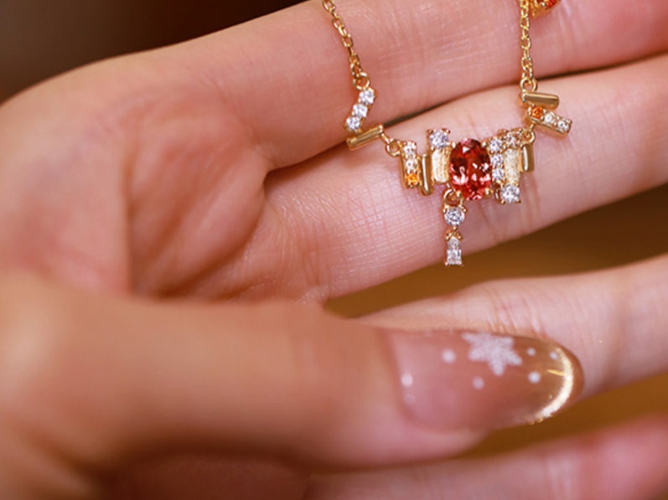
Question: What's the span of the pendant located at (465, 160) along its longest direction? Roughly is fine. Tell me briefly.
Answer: 3 centimeters or so.

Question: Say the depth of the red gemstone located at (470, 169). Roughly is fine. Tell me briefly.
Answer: 16 centimeters, roughly.

